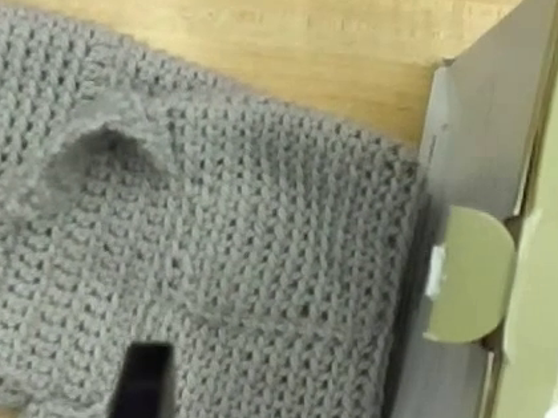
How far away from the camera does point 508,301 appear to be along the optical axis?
0.222 metres

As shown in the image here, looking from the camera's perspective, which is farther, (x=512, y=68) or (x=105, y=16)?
(x=105, y=16)

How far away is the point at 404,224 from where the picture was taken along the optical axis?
337mm

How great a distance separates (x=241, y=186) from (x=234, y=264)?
0.091 ft

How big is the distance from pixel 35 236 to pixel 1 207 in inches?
0.63

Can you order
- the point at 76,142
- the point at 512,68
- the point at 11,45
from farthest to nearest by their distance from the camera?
the point at 11,45 > the point at 76,142 > the point at 512,68

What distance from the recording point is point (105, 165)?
1.153 feet

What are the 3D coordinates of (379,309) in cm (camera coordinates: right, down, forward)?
(3.5, 3.6, 34.3)

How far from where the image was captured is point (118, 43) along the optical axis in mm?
356

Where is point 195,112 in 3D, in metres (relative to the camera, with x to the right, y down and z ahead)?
(-0.029, -0.033, 0.337)

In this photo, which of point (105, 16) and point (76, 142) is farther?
point (105, 16)

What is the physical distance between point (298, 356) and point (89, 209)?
0.092m

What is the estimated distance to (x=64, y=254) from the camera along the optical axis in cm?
35.3

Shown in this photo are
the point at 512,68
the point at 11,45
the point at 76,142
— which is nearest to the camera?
the point at 512,68

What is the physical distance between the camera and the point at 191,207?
0.347 meters

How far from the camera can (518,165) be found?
0.759 feet

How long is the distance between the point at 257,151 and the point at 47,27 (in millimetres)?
88

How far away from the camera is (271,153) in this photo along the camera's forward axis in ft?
1.125

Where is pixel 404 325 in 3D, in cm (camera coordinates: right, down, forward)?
(4.7, 4.4, 36.0)

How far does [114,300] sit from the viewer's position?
1.175ft

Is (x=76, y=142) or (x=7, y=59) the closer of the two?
(x=76, y=142)

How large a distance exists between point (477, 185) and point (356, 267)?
0.074 meters

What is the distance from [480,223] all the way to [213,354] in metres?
0.149
